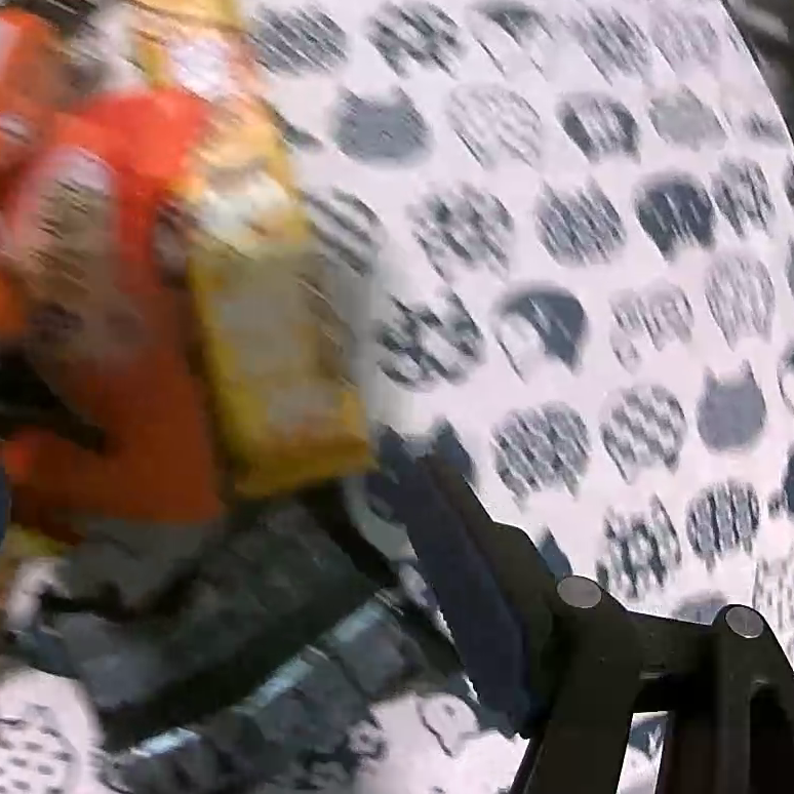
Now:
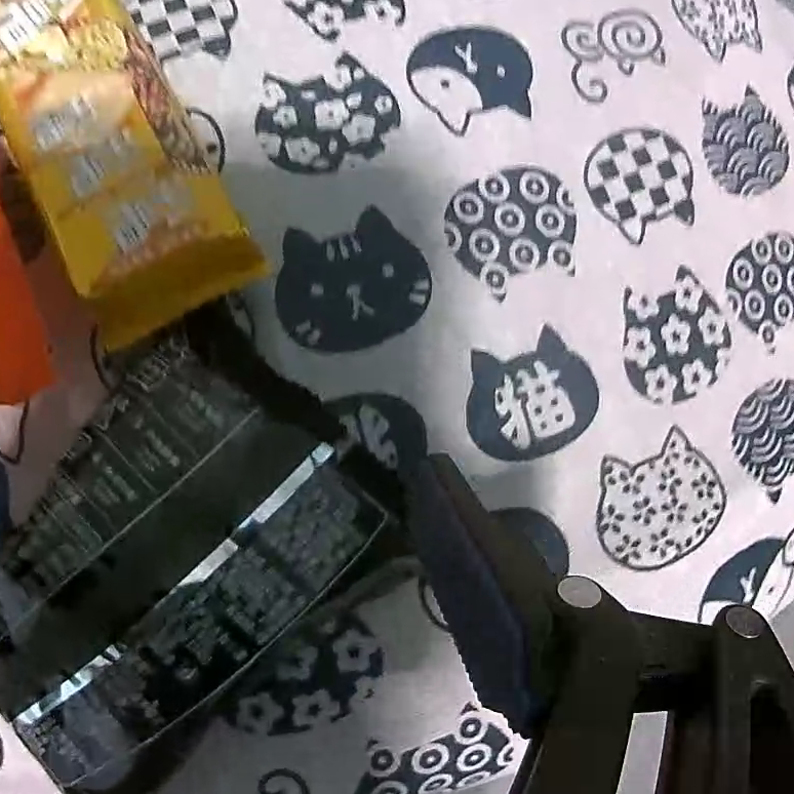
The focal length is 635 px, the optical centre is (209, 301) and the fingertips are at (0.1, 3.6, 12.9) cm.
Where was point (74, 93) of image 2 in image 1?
[253, 288]
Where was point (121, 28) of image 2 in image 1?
[303, 246]
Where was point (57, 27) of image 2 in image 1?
[250, 227]
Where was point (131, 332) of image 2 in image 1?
[265, 486]
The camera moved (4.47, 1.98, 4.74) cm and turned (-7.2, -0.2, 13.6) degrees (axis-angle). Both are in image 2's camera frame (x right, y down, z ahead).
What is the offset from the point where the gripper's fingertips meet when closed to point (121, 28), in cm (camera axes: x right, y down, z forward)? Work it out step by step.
Match in image 1: (303, 246)
Lens distortion: significant, but it mostly cancels in the depth
Without the rotation = (303, 246) rotated by (7.2, 0.2, -13.6) degrees = (282, 143)
Parallax in x = 282 - 121 = 161 px
Pixels from centre = 282 - 209 = 73 px
Depth = (focal length · move right - pixels from centre · move ahead) / parallax = (635 · 4.47 - 73 · 4.74) / 161 = (2838.45 - 346.02) / 161 = 2492.43 / 161 = 15.5 cm
Right of the camera ≈ -2.3 cm
Down from the camera ≈ -7.2 cm
Offset = (right, down, depth) - fingertips = (-2.3, -7.2, 15.5) - (0.1, 3.6, 12.9) = (-2.4, -10.8, 2.6) cm
Is that point where the fingertips would close? no
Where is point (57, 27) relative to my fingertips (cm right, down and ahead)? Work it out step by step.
Match in image 1: (250, 227)
Lens distortion: too large to triangulate
Depth ≈ 14.8 cm
Right of the camera ≈ -3.9 cm
Down from the camera ≈ -7.0 cm
Offset = (right, down, depth) - fingertips = (-3.9, -7.0, 14.8) - (0.1, 3.6, 12.9) = (-4.0, -10.6, 1.9) cm
Is that point where the fingertips would close? no
